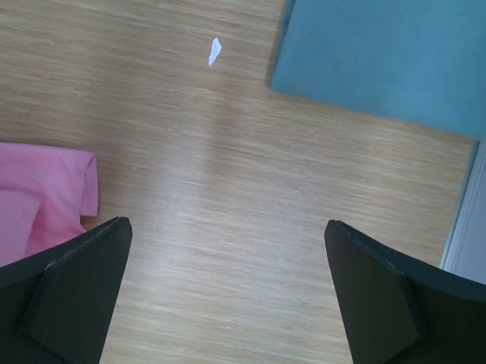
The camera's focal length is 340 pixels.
To measure how far the pink hem at pixel [4, 212] is from the gripper, holding the tape's zero end at the pink hem at pixel [4, 212], which way would the tape run as seen from the camera, right or left?
right
With a left-right mirroring error, which side of the gripper would the pink hem at pixel [4, 212] show up on in the camera image, right or left?
right
In standard image coordinates, is the x value of the folded dusty blue-grey t-shirt at pixel [387, 47] greater than half the image width?
yes
